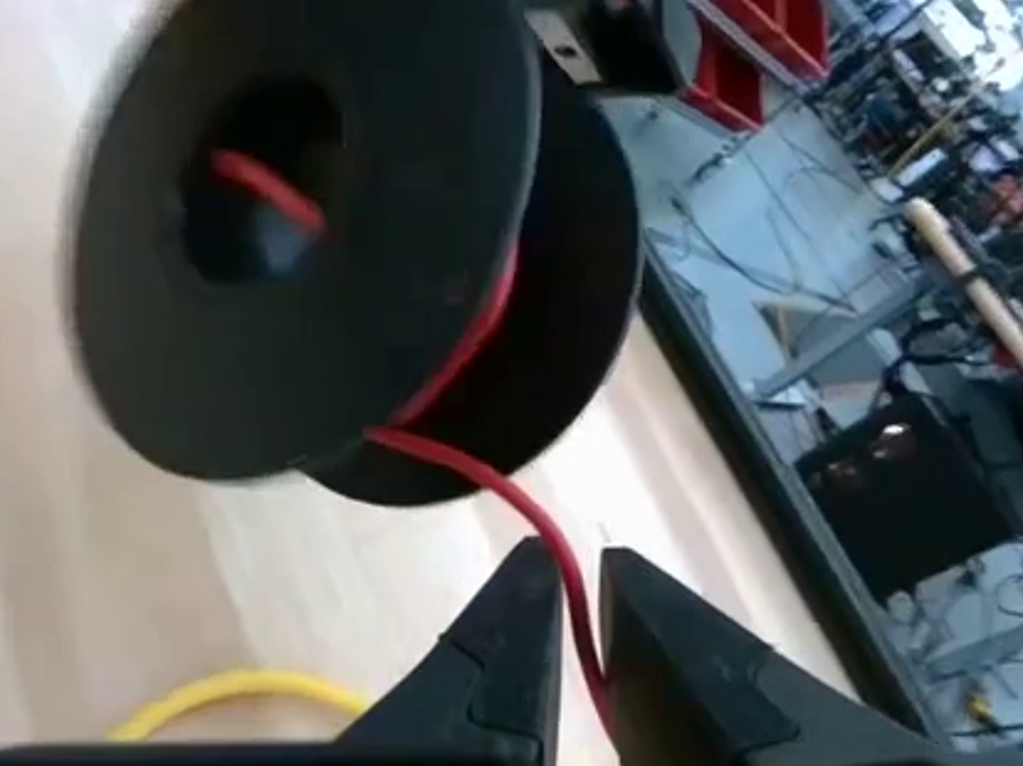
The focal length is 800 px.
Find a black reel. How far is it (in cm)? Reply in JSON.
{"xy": [265, 334], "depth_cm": 8.8}
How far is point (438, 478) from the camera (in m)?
0.106
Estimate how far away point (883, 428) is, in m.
2.282
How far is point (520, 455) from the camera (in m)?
0.102
